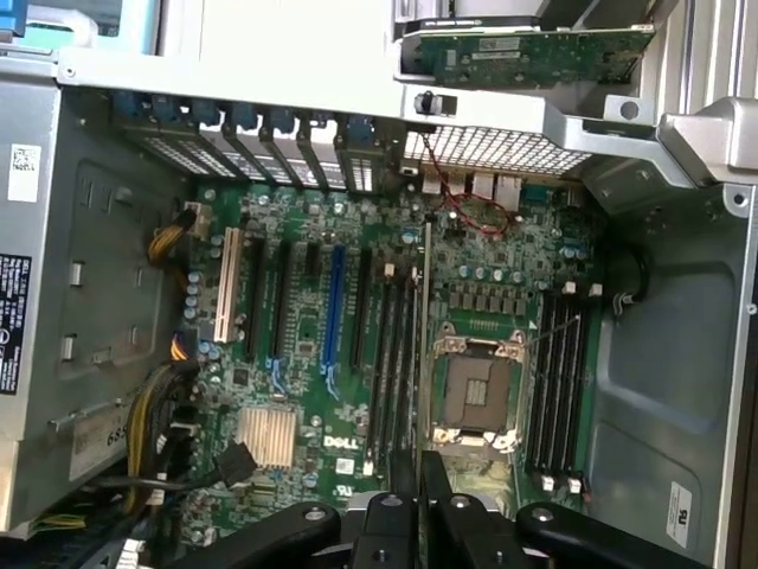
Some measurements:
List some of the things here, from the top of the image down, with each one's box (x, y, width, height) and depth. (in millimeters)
green circuit board: [416, 26, 239, 63]; 322 mm
metal computer case: [37, 49, 721, 519]; 273 mm
thin red wire: [420, 135, 89, 101]; 363 mm
green motherboard: [182, 183, 421, 361]; 351 mm
black power connector cable: [92, 442, 165, 50]; 308 mm

